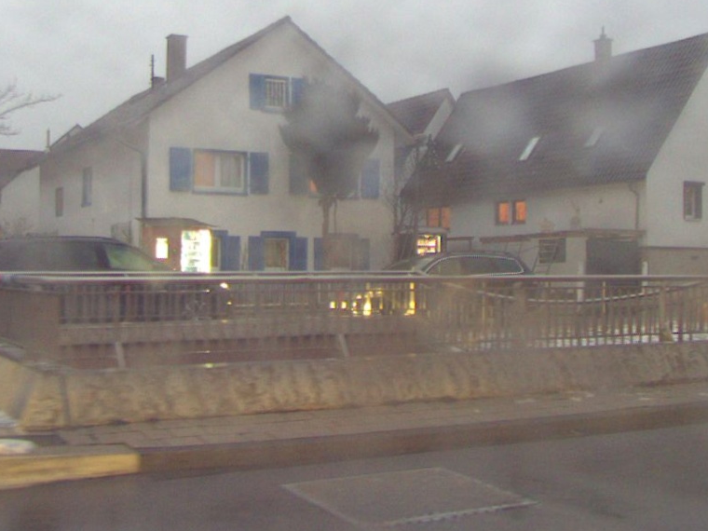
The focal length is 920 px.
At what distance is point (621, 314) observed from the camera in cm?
985

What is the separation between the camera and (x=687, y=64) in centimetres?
3520

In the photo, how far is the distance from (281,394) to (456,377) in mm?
1787

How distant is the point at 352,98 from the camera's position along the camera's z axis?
2577 cm

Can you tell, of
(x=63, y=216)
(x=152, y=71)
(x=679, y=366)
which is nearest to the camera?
(x=679, y=366)

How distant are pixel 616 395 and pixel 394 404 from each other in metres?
2.22

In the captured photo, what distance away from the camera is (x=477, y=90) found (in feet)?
148

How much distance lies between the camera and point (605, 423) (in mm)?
8223

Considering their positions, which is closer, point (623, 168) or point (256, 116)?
point (256, 116)

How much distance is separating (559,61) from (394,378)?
3596 centimetres

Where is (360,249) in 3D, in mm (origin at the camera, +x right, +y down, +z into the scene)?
(115, -490, 27849)

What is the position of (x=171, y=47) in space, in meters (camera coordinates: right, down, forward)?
(-6.11, -6.98, 29.92)

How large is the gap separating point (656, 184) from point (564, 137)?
4921 millimetres

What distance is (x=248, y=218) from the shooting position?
25.9 metres

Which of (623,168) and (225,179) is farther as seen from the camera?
(623,168)

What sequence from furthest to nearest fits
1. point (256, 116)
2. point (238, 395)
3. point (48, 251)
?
point (256, 116) > point (48, 251) > point (238, 395)

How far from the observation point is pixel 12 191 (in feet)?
220

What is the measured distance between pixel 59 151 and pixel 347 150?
41.7ft

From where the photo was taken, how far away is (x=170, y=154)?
969 inches

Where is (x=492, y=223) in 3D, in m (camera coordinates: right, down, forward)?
(5.62, -1.73, 39.38)

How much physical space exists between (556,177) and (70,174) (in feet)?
59.2

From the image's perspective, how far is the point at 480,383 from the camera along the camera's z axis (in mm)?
8439

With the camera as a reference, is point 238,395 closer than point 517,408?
Yes
